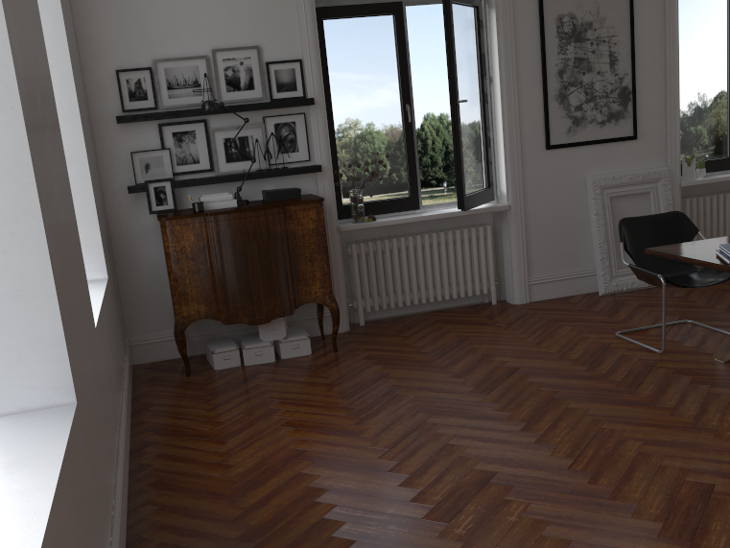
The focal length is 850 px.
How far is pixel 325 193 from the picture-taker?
278 inches

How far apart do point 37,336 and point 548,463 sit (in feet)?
8.22

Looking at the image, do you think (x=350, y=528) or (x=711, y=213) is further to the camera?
(x=711, y=213)

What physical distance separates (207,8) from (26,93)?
3.93 metres

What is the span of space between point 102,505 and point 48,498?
1.13 meters

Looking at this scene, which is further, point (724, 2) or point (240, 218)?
point (724, 2)

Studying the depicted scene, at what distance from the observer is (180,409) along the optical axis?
5626 mm

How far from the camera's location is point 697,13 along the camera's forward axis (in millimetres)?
7996

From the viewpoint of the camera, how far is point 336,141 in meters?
7.33

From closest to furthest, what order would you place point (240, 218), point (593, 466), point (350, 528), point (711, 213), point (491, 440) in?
1. point (350, 528)
2. point (593, 466)
3. point (491, 440)
4. point (240, 218)
5. point (711, 213)

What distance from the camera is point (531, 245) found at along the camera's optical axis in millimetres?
7617

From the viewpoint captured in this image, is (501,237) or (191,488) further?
(501,237)

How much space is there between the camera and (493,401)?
203 inches

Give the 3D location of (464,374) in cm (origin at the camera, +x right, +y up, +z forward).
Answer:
(68, -68, 575)

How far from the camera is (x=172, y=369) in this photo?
6.65m

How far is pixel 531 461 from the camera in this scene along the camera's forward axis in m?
4.23

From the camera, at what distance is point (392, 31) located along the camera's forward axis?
7313 mm

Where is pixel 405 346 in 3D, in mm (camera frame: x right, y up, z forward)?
(314, -569, 6609)

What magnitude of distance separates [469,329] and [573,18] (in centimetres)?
282

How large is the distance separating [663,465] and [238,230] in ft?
11.4

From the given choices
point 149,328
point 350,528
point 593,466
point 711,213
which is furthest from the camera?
point 711,213

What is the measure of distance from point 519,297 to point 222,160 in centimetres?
288

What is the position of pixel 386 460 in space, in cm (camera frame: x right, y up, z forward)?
(11, -98, 443)
